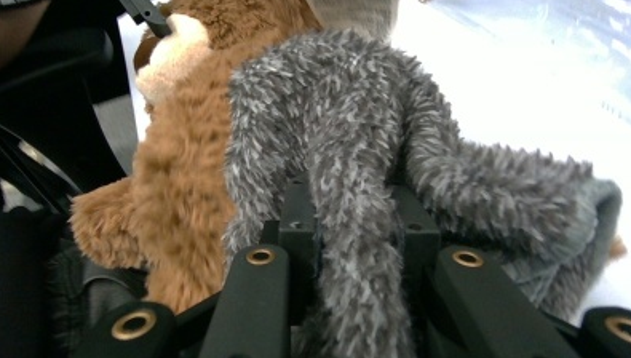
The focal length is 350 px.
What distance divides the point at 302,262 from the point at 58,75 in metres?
0.42

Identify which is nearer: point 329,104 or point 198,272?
point 329,104

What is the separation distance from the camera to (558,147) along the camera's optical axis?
0.21 m

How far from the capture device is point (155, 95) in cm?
20.3

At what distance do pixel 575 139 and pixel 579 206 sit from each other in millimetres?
160

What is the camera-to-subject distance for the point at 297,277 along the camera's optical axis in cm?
7.9

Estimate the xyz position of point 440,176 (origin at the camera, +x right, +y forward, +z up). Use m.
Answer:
(0.033, 0.093, 0.001)

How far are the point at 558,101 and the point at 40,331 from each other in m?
0.38

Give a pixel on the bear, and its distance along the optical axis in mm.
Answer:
(179,176), 155 mm

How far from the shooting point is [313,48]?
0.407 ft

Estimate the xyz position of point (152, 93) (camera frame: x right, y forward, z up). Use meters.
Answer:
(-0.096, 0.203, 0.051)

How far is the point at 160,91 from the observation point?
20.1 cm

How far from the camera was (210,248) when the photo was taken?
143 millimetres

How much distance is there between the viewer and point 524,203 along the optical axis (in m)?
0.09

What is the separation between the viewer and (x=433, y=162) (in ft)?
0.31

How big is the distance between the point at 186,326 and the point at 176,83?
0.535 ft

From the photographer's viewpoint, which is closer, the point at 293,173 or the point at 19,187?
the point at 293,173

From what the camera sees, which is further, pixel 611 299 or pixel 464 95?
pixel 464 95
